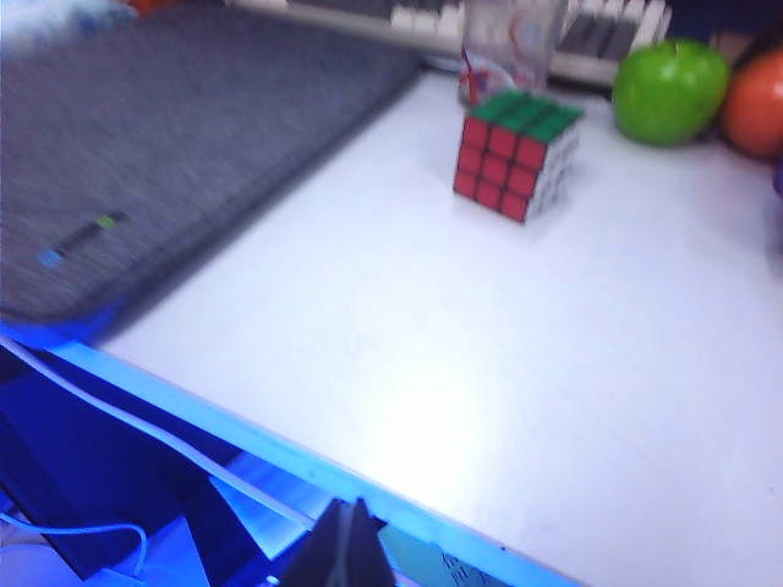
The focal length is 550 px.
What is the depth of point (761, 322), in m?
0.292
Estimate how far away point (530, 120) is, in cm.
33.3
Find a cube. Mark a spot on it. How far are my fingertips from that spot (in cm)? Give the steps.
Where the fingertips would meet: pixel (346, 508), depth ≈ 9.6 cm
Cube: pixel (518, 146), depth ≈ 32.4 cm
Ahead = object depth - fingertip depth = 32.4 - 9.6 = 22.8 cm
Right of the fingertips ≈ 7.8 cm
Down from the fingertips ≈ -12.2 cm
Straight-line distance = sqrt(ahead^2 + right^2 + down^2) = sqrt(22.8^2 + 7.8^2 + (-12.2)^2) = 27.0 cm
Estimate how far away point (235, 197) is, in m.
0.322
